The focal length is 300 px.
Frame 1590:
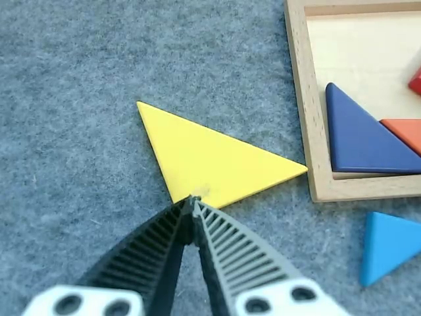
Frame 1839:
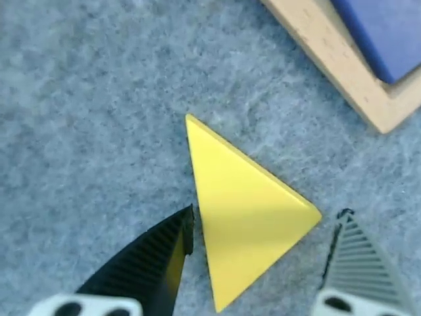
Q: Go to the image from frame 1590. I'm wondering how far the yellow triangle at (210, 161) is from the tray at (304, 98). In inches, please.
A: 2.4 inches
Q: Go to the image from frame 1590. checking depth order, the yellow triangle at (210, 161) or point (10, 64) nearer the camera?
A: The yellow triangle at (210, 161)
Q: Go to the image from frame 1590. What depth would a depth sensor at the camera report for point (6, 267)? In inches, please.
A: 5.6 inches
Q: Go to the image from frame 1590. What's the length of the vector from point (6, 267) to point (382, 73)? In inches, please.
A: 8.6 inches
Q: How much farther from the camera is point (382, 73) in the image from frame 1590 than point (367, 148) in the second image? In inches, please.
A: 1.9 inches
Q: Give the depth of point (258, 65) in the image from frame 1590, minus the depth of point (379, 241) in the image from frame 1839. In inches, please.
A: 1.1 inches
